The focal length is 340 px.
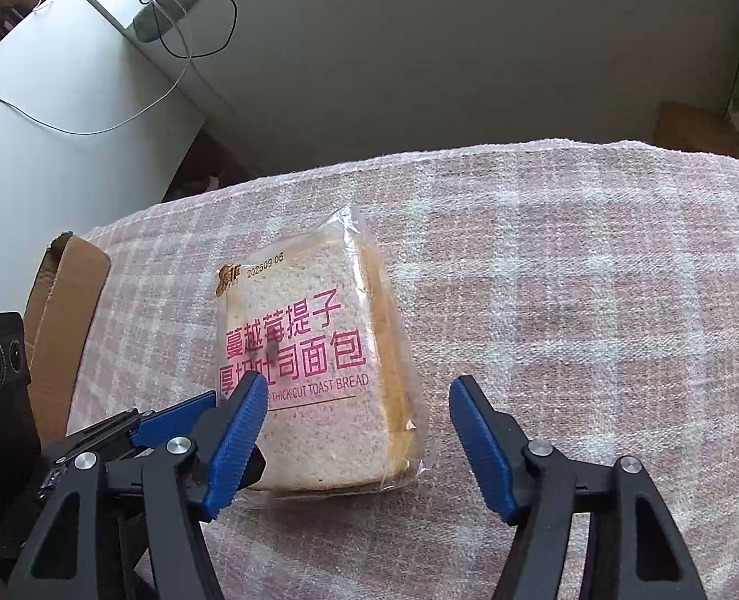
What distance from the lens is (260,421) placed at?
10.3cm

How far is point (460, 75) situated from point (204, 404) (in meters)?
0.57

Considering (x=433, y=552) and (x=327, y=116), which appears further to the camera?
(x=327, y=116)

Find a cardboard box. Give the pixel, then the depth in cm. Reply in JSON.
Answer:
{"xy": [60, 318], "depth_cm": 24.2}

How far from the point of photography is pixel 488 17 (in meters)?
0.34

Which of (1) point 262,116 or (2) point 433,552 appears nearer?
(2) point 433,552

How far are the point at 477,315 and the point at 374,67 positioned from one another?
51.2 cm

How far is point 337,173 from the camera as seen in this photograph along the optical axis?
205 millimetres

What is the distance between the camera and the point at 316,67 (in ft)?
1.58

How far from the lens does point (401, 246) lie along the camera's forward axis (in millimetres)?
170

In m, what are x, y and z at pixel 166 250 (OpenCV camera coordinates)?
(-0.177, -0.043, 0.258)

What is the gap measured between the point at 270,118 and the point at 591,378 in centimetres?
70.2

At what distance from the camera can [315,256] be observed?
0.13 m

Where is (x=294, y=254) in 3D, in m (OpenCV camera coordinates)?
(-0.030, -0.019, 0.135)

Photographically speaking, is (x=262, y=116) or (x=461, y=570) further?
(x=262, y=116)

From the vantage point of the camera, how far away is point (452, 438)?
127 millimetres

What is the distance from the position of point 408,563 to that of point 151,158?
2.413ft

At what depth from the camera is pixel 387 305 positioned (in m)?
0.13
